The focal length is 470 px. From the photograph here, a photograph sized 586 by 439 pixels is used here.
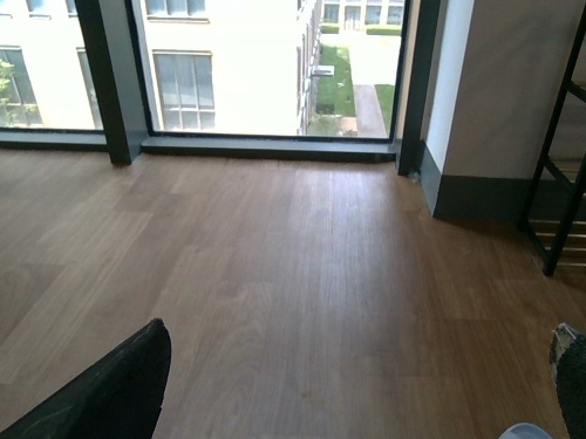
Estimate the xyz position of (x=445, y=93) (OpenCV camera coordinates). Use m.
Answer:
(0.350, -0.289, 1.064)

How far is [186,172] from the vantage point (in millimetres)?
1407

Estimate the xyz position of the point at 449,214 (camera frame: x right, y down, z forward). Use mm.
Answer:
(378, -11, 1114)

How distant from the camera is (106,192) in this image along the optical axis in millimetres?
1286

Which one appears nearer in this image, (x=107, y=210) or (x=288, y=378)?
(x=288, y=378)

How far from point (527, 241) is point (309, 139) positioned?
30.22 inches

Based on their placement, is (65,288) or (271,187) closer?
(65,288)

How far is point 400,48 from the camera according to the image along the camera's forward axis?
1384mm

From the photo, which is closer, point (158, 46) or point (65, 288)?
point (65, 288)

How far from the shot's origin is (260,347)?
75.8 centimetres

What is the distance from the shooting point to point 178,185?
132.1 cm

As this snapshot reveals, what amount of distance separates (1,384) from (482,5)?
1035 mm

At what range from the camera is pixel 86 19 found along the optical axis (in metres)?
1.252

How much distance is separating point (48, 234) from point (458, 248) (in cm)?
92.6

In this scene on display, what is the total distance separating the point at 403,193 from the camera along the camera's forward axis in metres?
1.256

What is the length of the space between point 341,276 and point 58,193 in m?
0.834

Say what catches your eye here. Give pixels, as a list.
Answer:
- full-height window (233, 46)

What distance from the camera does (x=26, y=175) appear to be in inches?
55.17
